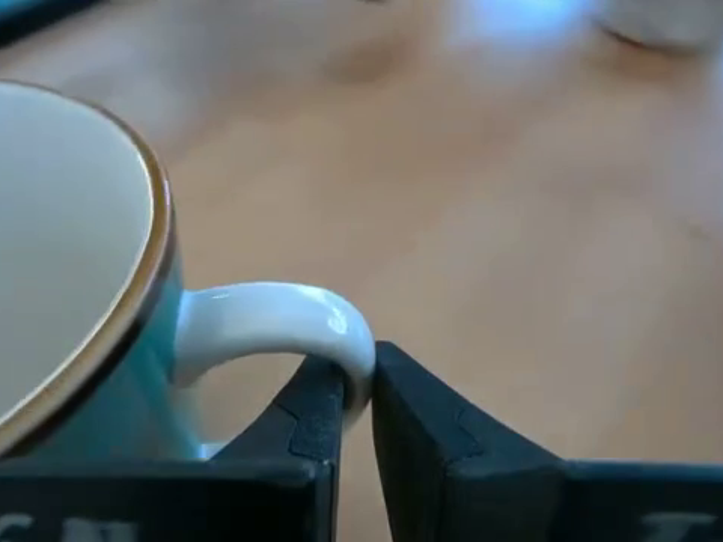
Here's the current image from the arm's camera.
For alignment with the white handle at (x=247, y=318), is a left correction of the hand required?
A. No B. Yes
B
